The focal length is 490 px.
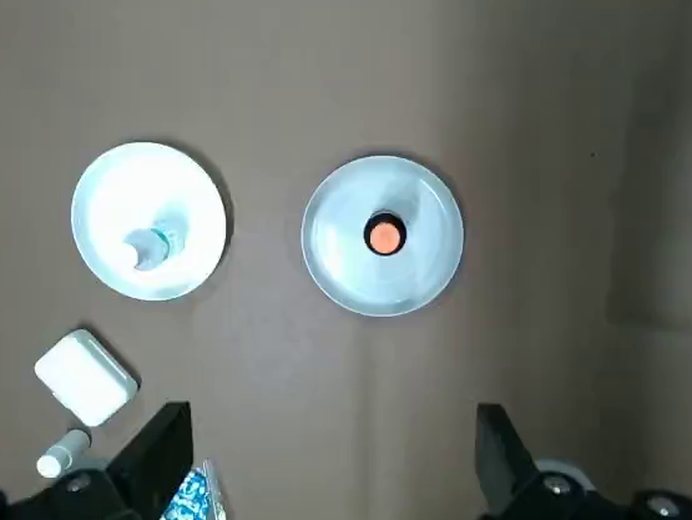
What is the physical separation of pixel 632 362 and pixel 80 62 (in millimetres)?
741

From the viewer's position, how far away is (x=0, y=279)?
61.2 cm

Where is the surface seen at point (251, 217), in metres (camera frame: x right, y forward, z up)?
(-0.111, 0.576, 0.050)

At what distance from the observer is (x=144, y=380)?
622mm

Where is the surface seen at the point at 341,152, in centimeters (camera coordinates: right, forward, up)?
(-0.5, 55.5, 12.3)

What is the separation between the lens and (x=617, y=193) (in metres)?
0.541

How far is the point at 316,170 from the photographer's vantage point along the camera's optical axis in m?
0.561

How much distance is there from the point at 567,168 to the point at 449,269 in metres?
0.177

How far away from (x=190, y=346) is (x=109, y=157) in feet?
0.797

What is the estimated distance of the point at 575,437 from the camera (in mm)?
595

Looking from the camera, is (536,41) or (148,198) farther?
(148,198)

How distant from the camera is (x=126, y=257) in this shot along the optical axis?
1.641ft

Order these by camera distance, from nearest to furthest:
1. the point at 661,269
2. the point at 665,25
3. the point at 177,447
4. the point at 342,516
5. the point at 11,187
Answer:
the point at 177,447, the point at 665,25, the point at 661,269, the point at 11,187, the point at 342,516

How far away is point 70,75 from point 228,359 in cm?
38.2

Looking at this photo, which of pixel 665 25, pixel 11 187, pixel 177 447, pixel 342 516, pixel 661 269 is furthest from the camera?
pixel 342 516

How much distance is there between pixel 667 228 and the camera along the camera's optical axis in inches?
21.40

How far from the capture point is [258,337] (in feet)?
1.972

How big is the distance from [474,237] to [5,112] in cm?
56.9

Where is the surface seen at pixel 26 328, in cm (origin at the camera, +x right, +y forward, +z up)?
(-40.3, 62.1, -8.7)

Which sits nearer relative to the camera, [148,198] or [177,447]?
[177,447]

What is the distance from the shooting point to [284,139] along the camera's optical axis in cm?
55.7

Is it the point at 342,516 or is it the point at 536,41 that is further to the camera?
the point at 342,516

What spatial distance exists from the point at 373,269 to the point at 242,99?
0.810ft
